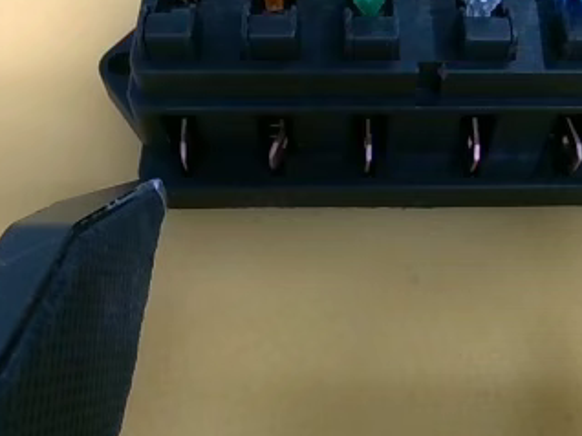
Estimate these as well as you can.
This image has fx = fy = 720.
Kindly provide the distance between the spot at (533,348) and the spot at (502,305). (in inches) Just the number. 0.3
So how far away from us is the spot at (222,303) in this picture, in inches? Just the number. 4.7
Would you say the spot at (533,348) lies more than 3 inches from where the camera is? Reply YES or NO. YES.
From the spot at (222,303), how far is the spot at (507,132), in inches? Just the number. 2.1
The spot at (502,305) vs the spot at (103,266), which is nearer the lens? spot at (103,266)
What's the depth to the spot at (249,261), in inches? Just the number. 4.8
